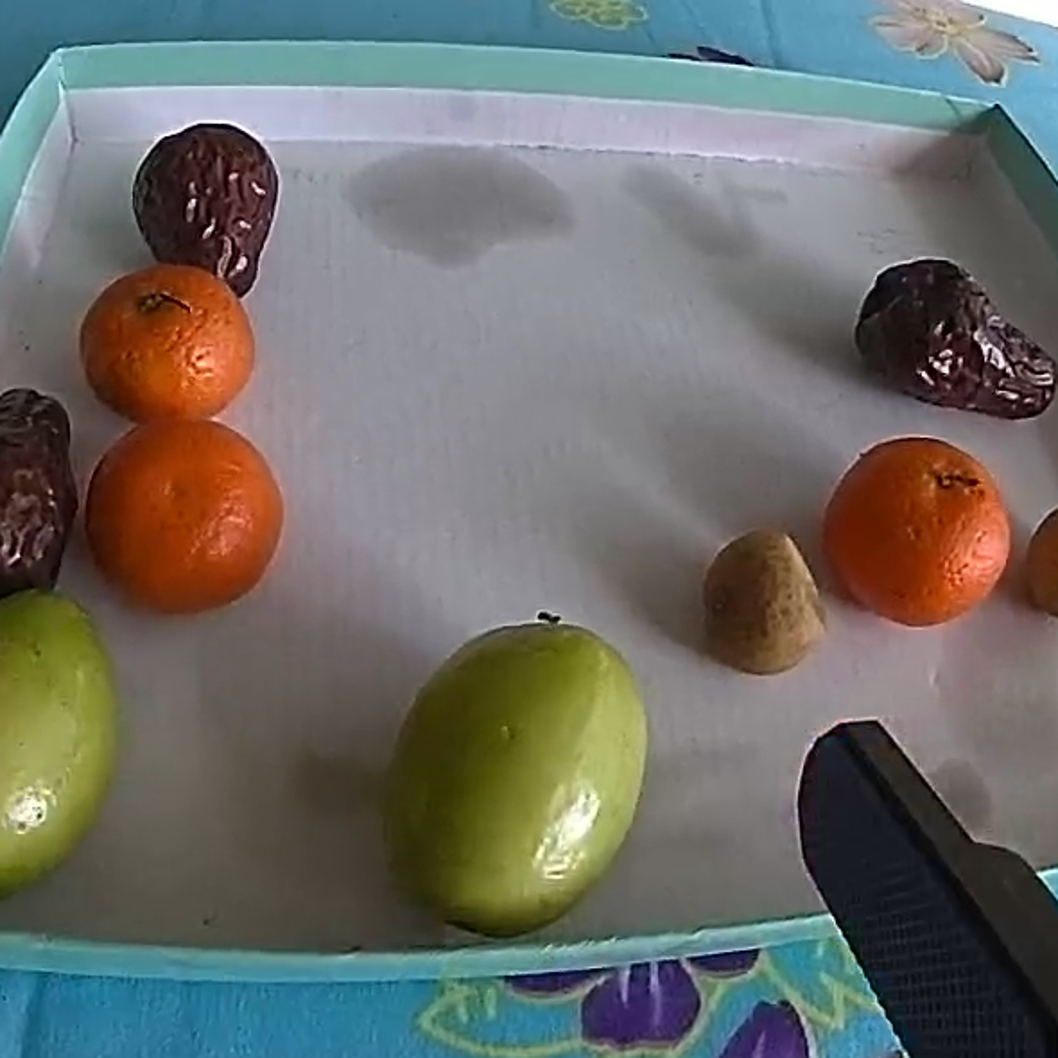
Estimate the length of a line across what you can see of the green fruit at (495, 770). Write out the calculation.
True size: about 3.8 cm
Opposite edges: (397, 746), (636, 806)
Size in the image = sqrt((636 - 397)^2 + (806 - 746)^2) = 246 px
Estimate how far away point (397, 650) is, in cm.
20.3
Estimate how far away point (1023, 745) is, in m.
0.192
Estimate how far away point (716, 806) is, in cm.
18.5
